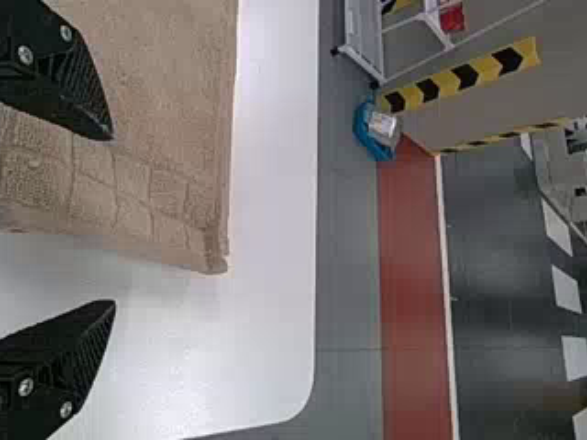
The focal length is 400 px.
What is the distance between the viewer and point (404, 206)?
8.089 feet

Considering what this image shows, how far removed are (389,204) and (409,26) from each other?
1.018 meters

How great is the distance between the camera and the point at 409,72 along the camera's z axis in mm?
2216

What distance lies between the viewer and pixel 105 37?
0.259 m

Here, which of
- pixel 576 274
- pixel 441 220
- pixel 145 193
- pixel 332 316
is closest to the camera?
pixel 145 193

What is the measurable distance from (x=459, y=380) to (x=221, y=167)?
286.4cm

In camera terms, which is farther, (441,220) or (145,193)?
(441,220)

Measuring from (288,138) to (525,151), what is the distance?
608.0 centimetres

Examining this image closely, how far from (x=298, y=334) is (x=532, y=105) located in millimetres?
2387

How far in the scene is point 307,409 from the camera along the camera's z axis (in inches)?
60.16

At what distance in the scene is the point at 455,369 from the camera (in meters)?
2.695

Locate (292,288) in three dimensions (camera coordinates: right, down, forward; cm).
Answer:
(-0.2, 6.4, 37.0)

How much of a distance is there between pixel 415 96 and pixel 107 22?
2.170 meters

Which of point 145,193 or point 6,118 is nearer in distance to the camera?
point 6,118

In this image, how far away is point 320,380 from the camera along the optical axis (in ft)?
5.285

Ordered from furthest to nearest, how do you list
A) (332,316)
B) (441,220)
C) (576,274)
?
(576,274), (441,220), (332,316)

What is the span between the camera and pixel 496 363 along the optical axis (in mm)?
3335

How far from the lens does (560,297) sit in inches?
227.65

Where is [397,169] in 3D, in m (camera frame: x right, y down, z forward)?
(0.616, -0.305, 2.451)

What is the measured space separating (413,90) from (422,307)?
1.255 meters

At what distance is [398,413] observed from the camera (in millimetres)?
2054

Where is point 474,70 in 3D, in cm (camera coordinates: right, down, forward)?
(87.8, -73.3, 200.8)

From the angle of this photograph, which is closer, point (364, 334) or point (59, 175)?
point (59, 175)
